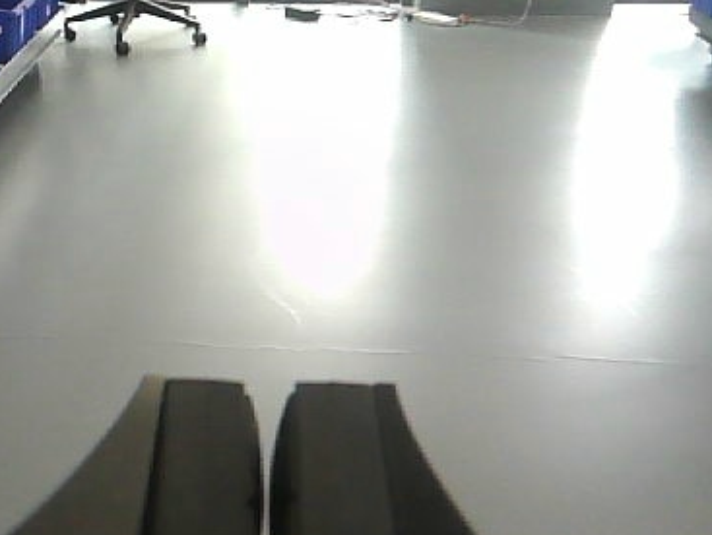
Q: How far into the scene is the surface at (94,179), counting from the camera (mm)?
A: Close to 2589mm.
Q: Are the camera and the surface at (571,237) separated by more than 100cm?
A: yes
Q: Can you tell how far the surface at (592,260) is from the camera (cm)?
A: 227cm, roughly.
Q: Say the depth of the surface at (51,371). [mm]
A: It's about 1738mm away.
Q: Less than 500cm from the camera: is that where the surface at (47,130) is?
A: yes
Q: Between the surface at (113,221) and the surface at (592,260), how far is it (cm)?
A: They're about 114cm apart.
